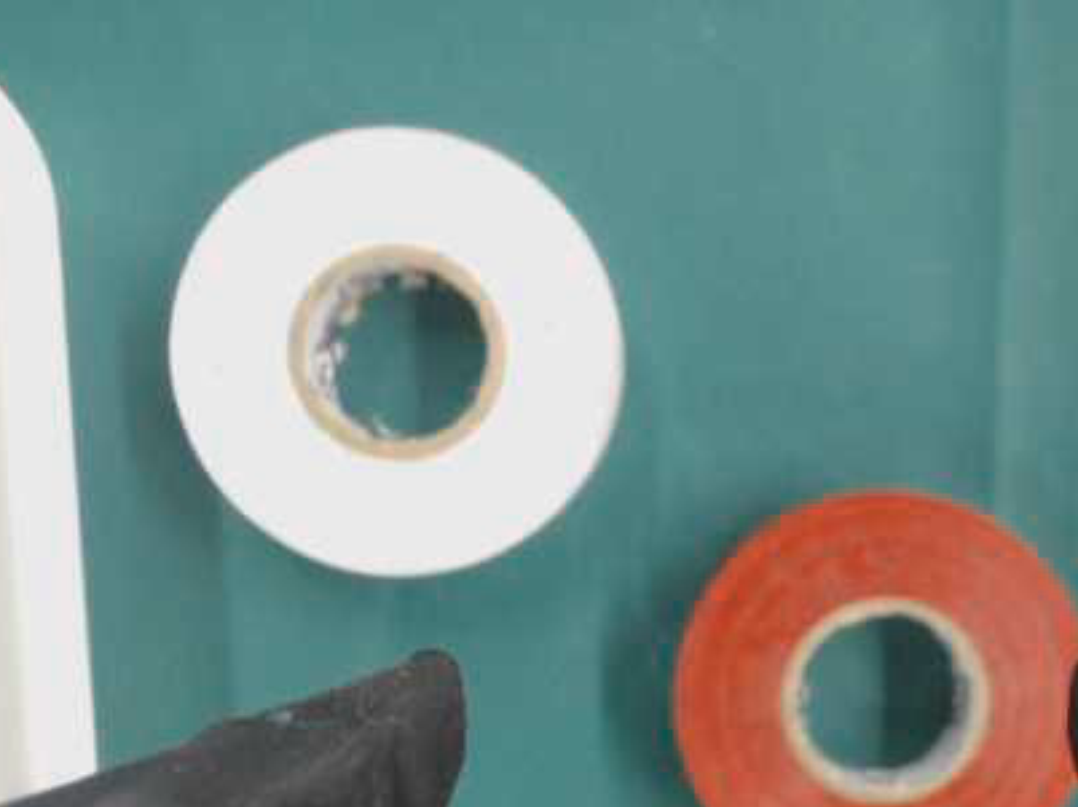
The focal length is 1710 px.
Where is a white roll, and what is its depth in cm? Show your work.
Location: (355, 207)
Edges: (172, 352), (620, 352)
Span in pixels = 620 − 172 = 448 px
Actual span ≈ 7.8 cm
Depth = focal length × actual span / span in pixels = 1710 × 7.8 / 448 = 29.8 cm
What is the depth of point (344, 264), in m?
0.296
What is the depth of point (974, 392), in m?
0.320
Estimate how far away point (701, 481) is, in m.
0.318
